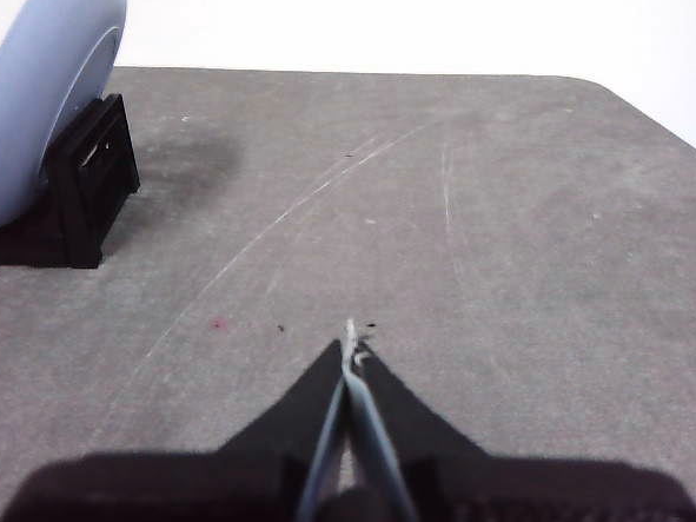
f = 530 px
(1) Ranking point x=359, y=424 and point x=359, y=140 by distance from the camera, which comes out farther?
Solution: Point x=359, y=140.
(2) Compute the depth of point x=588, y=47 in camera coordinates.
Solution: 28.0 inches.
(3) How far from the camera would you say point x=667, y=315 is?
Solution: 13.0 inches.
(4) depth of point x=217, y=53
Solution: 27.5 inches.
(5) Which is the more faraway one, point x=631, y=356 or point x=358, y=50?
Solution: Point x=358, y=50.
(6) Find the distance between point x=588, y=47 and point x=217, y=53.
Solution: 19.5 inches.
